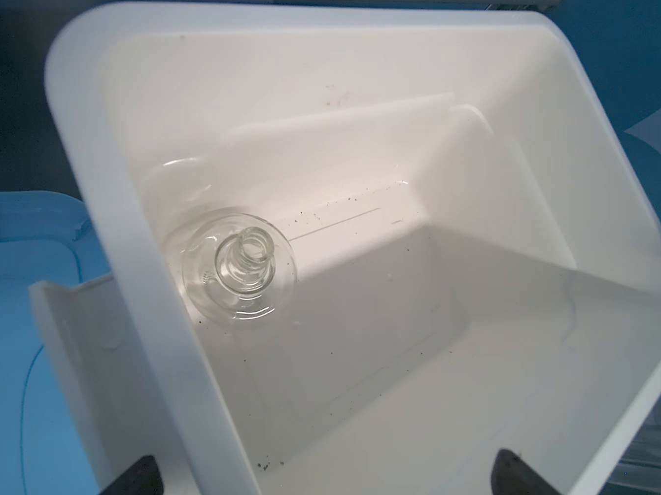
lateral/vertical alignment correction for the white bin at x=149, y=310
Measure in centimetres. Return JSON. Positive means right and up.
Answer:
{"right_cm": -5, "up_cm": 4}
